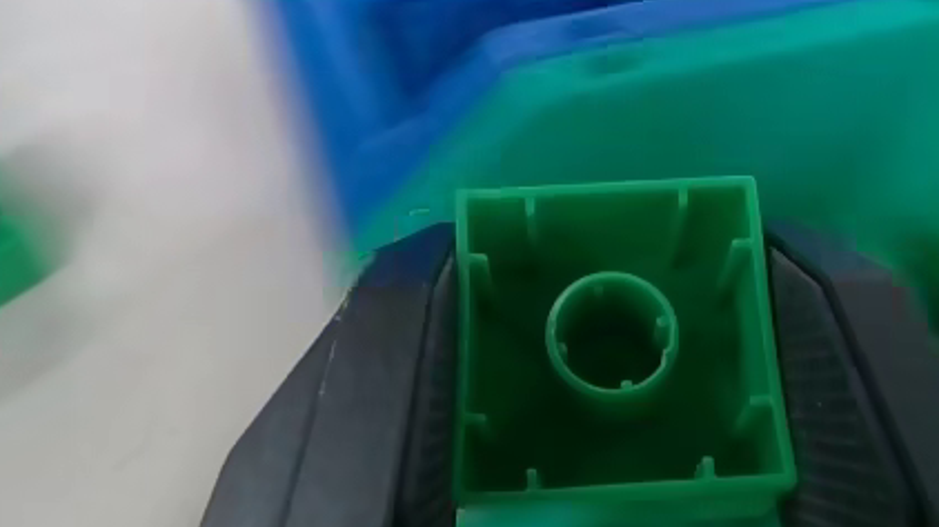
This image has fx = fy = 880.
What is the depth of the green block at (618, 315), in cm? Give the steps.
Actual span ~ 3.2 cm
Edge pixels: (614, 184), (625, 515)
Apparent span = sqrt((625 - 614)**2 + (515 - 184)**2) = 331 px
Distance from the camera = focal length * actual span / apparent span = 880 * 3.2 / 331 = 8.5 cm
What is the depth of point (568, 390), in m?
0.084
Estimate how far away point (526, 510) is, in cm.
7.8
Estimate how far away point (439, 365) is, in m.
0.072
